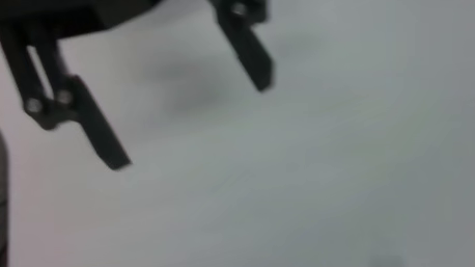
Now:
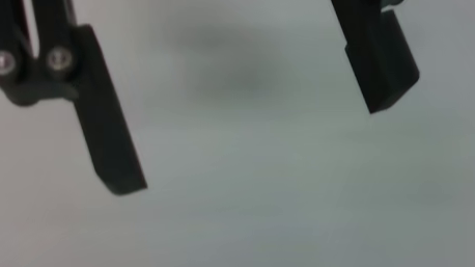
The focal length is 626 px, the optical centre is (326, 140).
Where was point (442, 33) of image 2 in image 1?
[332, 39]
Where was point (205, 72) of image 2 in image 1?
[170, 103]
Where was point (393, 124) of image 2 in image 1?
[306, 111]
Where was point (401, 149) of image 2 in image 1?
[314, 127]
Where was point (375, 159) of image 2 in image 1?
[297, 138]
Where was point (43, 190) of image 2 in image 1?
[73, 208]
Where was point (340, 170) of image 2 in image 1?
[274, 151]
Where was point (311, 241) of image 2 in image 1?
[261, 203]
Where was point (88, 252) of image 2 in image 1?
[111, 242]
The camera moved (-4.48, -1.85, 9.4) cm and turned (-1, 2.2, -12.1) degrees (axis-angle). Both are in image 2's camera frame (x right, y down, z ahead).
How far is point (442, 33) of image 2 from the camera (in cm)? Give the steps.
Same point in image 1: (332, 39)
Lens distortion: small
Corrected for the turn = (332, 39) rotated by (1, -2.2, 12.1) degrees = (330, 29)
Shift in x = 330 - 442 = -112 px
Pixels from centre = 330 - 326 = 4 px
Depth = (focal length * move right - pixels from centre * move ahead) / shift = (626 * (-4.48) - 4 * 9.4) / (-112) = (-2804.48 - 37.6) / (-112) = -2842.08 / (-112) = 25.4 cm
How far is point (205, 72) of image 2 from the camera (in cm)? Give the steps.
Same point in image 1: (170, 103)
Lens distortion: small
Corrected for the turn = (170, 103) rotated by (1, -2.2, 12.1) degrees = (157, 57)
Shift in x = 157 - 205 = -48 px
Pixels from centre = 157 - 326 = -169 px
Depth = (focal length * move right - pixels from centre * move ahead) / shift = (626 * (-4.48) - (-169) * 9.4) / (-48) = (-2804.48 - (-1588.6)) / (-48) = -1215.88 / (-48) = 25.3 cm
